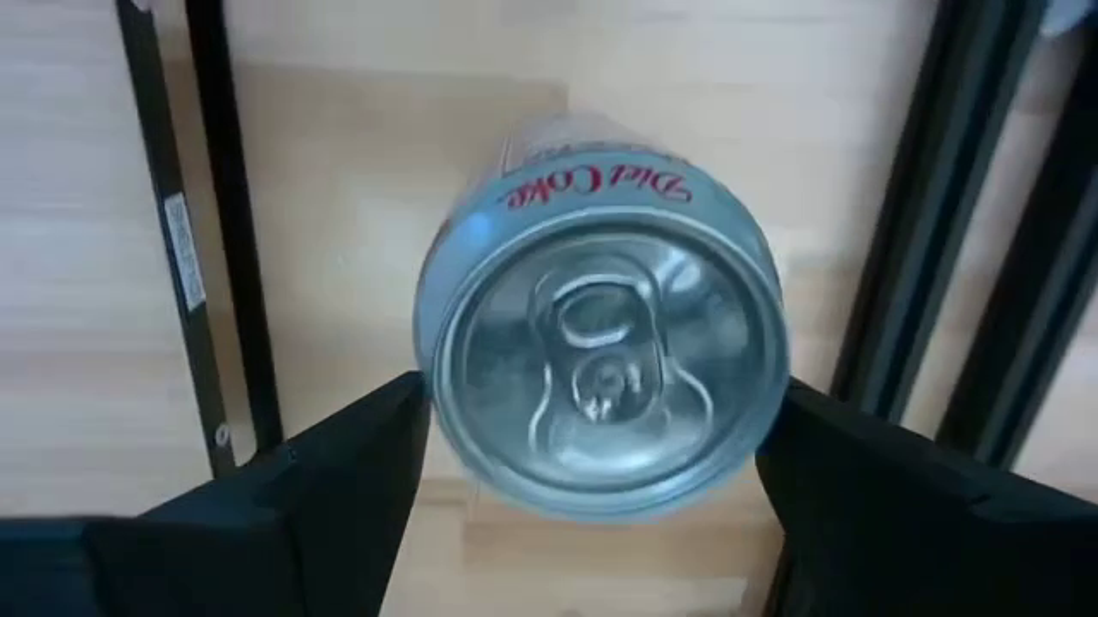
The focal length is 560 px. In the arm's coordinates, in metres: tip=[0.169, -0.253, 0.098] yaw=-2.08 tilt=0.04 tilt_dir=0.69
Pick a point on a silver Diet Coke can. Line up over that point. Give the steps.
Silver Diet Coke can: pixel (599, 359)
Going straight down, the gripper lands at: (599, 399)
Gap right in the image ~ -0.002 m
Gap up in the image ~ 0.015 m
Image right, in the arm's axes = (cos(yaw), sin(yaw)) = (cos(-2.08), sin(-2.08)) = (-0.487, -0.873)
Image up, in the arm's axes = (-sin(yaw), cos(yaw)) = (0.873, -0.487)
Move = gap right * image right + gap up * image up = -0.002 * (-0.487, -0.873) + 0.015 * (0.873, -0.487) = (0.014, -0.006) m
New position = tip + move = (0.169, -0.253) + (0.014, -0.006) = (0.183, -0.259) m
Distance to move = sqrt(0.014**2 + (-0.006)**2) = 0.015 m
Lined up already (within 0.02 m)? 0.015 < 0.02, so yes
